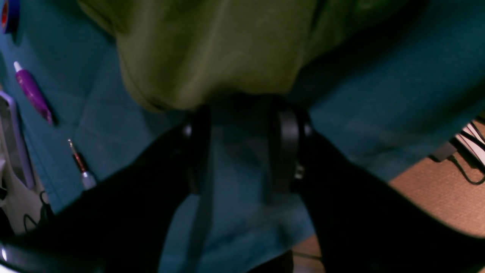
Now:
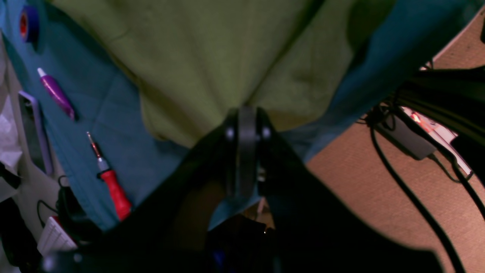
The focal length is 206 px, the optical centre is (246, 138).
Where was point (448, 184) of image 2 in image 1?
[465, 187]
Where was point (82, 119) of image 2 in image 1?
[62, 123]
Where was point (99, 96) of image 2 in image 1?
[81, 94]
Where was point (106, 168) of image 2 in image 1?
[93, 186]
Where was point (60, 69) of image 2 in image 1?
[34, 62]
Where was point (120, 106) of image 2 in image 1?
[107, 106]
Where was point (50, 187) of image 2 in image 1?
[33, 202]
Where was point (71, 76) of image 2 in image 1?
[48, 70]
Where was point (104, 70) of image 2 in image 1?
[85, 60]
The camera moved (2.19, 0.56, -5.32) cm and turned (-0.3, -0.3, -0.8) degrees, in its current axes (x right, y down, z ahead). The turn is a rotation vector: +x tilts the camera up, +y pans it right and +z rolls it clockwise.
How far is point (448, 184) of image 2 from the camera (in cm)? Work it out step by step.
In image 1: (465, 187)
Lens distortion: too large to triangulate
Estimated depth ≈ 74.0 cm
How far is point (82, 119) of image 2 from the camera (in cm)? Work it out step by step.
In image 1: (62, 123)
Lens distortion: small
With the camera's turn undone = (62, 123) rotated by (0.3, 0.3, 0.8) degrees = (64, 119)
Shift in x = 64 - 82 = -18 px
Pixels from centre = 64 - 246 = -182 px
Depth = (focal length * move right - pixels from centre * move ahead) / shift = (206 * 2.19 - (-182) * (-5.32)) / (-18) = (451.14 - 968.24) / (-18) = -517.1 / (-18) = 28.7 cm
